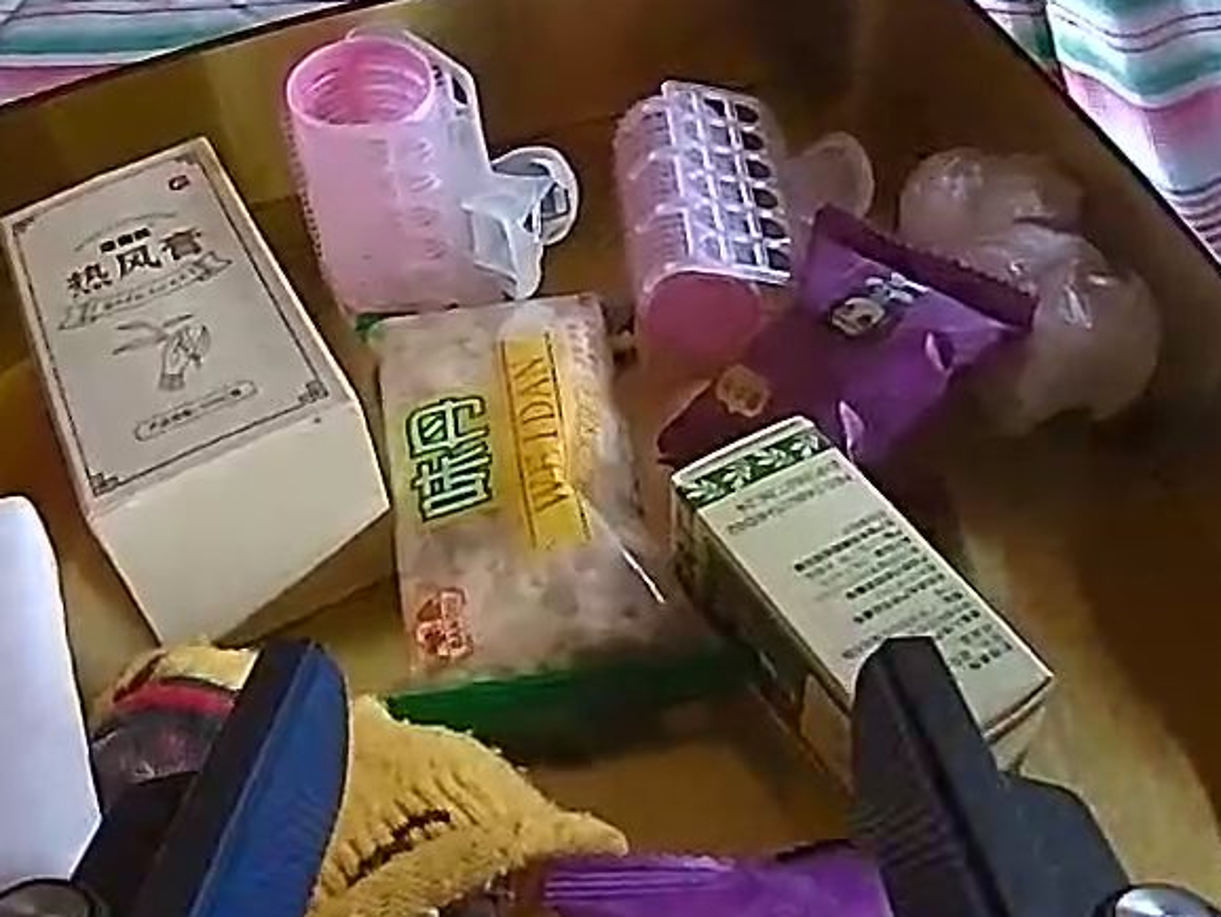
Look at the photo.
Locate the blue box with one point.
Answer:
Blue box not visible.
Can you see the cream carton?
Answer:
Yes.
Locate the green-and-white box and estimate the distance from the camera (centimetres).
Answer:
x=860, y=569, 20.7 cm
